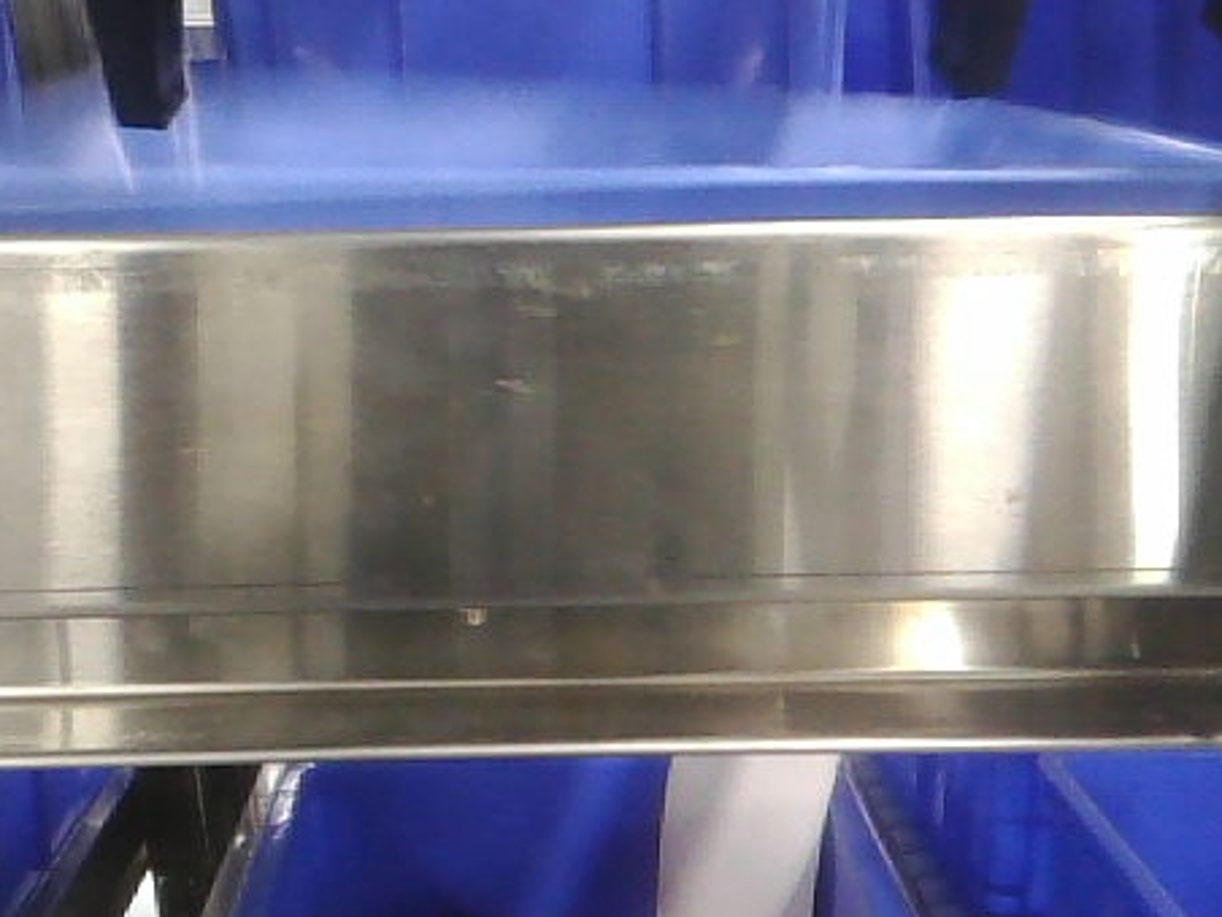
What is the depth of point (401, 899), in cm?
87.8
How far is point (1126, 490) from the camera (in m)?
0.240
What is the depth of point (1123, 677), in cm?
28.2
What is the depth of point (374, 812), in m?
0.863
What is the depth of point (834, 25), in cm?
71.8
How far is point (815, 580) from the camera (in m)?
0.244
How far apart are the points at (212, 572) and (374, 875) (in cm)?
67.8
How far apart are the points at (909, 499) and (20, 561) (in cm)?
16.2
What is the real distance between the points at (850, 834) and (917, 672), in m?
0.525
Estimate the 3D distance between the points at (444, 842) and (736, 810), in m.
0.191
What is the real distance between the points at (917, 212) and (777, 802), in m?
0.590
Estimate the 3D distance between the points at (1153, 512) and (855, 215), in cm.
8.5
